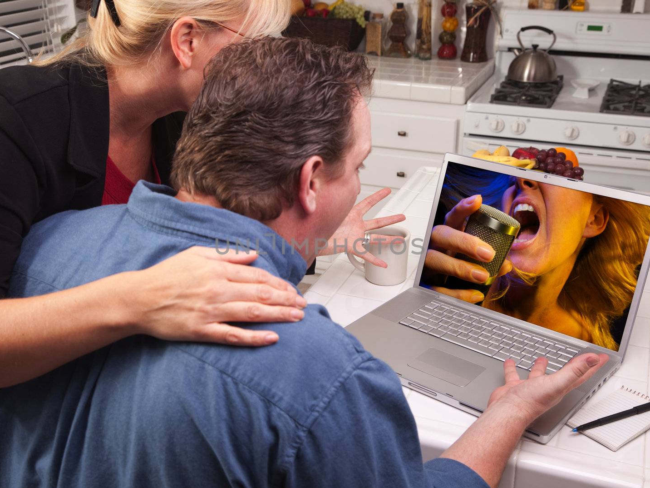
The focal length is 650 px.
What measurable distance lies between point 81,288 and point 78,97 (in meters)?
0.51

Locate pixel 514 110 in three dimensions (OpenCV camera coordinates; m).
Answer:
(0.83, -0.58, 2.85)

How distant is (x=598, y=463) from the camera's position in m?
0.89

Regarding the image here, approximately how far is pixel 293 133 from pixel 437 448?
0.52m

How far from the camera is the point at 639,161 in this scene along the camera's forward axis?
108 inches

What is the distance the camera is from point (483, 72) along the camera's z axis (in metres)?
3.24

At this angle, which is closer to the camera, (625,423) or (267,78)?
(267,78)

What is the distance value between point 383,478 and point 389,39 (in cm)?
325

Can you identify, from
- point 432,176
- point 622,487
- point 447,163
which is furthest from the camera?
point 432,176

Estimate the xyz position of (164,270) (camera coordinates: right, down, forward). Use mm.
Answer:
(-171, 28, 694)

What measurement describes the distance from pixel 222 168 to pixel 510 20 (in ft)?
9.28

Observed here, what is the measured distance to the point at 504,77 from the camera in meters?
3.34

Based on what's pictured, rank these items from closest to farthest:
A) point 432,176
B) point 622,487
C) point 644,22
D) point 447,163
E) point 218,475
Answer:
point 218,475
point 622,487
point 447,163
point 432,176
point 644,22

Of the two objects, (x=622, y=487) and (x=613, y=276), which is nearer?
(x=622, y=487)

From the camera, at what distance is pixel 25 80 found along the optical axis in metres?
1.05

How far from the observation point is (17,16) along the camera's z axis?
2659 millimetres

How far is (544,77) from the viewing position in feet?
9.91

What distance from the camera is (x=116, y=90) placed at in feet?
3.93

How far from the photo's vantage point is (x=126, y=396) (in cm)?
67

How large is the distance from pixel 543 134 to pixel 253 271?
7.98 ft

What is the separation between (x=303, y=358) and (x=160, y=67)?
718mm

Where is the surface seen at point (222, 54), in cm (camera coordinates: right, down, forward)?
(-13, -24, 84)

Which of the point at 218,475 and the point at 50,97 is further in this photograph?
the point at 50,97
